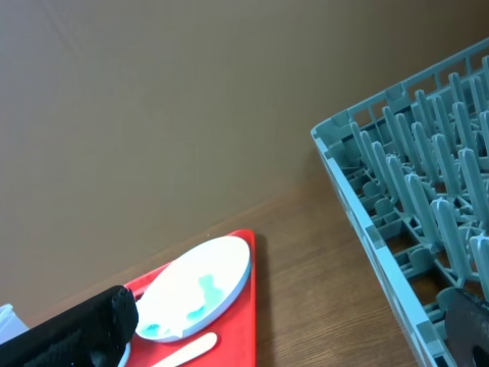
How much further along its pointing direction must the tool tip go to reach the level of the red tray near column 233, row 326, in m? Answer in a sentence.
The approach-axis offset between the TCP and the red tray near column 233, row 326 is 0.204m.

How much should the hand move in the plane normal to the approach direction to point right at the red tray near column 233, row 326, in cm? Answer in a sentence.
The sideways and vertical offset from the gripper's axis to the red tray near column 233, row 326 is 6.4cm left and 23.7cm down.

